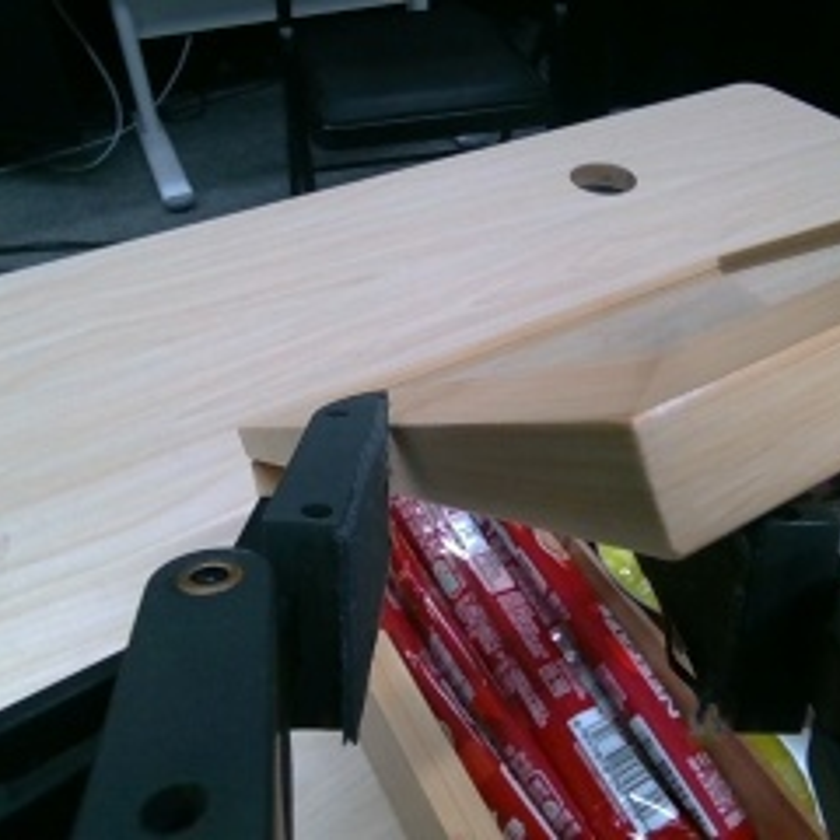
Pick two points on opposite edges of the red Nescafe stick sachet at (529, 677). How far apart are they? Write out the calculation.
Physical size: about 1.9 cm
Opposite edges: (508, 693), (562, 655)
Apparent size = sqrt((562 - 508)^2 + (693 - 655)^2) = 66 px
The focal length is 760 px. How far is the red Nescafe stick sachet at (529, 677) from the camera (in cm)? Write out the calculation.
Depth = focal length * physical size / apparent size = 760 * 1.9 / 66 = 21.9 cm
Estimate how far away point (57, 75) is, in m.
1.552
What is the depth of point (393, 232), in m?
0.512
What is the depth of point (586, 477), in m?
0.078
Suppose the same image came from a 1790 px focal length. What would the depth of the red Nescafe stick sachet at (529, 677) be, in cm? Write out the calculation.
Depth = focal length * physical size / apparent size = 1790 * 1.9 / 66 = 51.5 cm
